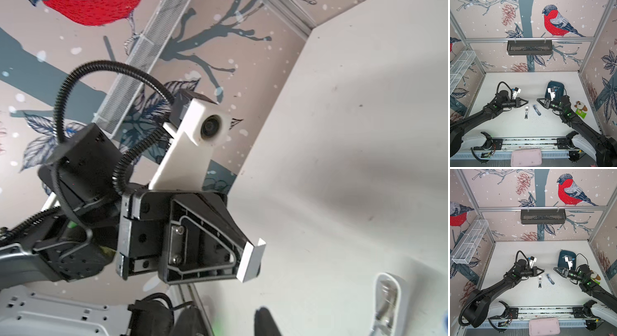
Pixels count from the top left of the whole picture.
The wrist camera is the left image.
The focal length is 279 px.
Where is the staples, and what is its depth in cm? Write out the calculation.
Position in the image: (251, 259)
Edges: (245, 281), (255, 245)
Span in the image = sqrt((255 - 245)**2 + (281 - 245)**2) = 37 px
Actual span ~ 2.2 cm
Distance = focal length * actual span / span in the image = 279 * 2.2 / 37 = 16.6 cm
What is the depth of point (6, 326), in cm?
38.2
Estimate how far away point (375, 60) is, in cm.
47.7
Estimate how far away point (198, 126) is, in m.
0.21
